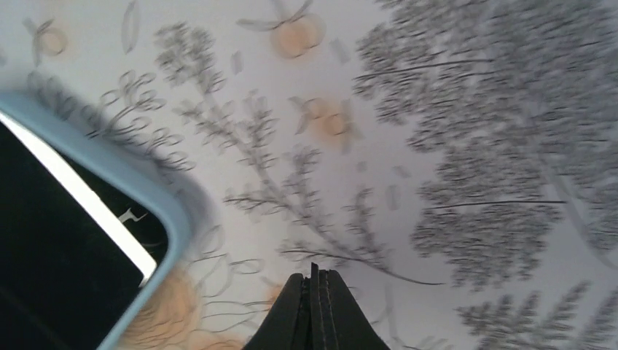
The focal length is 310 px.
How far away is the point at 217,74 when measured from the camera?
0.321 feet

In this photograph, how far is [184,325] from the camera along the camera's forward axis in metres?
0.114

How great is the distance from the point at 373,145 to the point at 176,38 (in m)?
0.071

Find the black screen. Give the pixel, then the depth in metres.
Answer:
[58, 270], 0.088 metres

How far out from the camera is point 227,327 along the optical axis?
11.6 centimetres

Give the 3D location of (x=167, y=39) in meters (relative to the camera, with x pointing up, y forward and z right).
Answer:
(0.042, 0.095, -0.043)

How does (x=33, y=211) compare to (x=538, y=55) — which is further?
(x=538, y=55)

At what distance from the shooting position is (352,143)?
10.6 cm

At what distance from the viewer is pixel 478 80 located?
0.105m

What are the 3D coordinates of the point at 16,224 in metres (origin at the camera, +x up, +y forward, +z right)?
(-0.013, 0.085, -0.081)

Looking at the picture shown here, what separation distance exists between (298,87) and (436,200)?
6.3 cm

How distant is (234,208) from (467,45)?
9.5 cm

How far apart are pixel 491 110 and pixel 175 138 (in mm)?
107

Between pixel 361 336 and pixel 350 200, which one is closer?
pixel 361 336

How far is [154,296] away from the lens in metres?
0.111

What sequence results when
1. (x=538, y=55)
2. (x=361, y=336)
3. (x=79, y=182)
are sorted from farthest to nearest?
(x=538, y=55) > (x=79, y=182) > (x=361, y=336)

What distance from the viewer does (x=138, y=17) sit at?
0.093 metres

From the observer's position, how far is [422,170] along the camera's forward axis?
0.361 feet
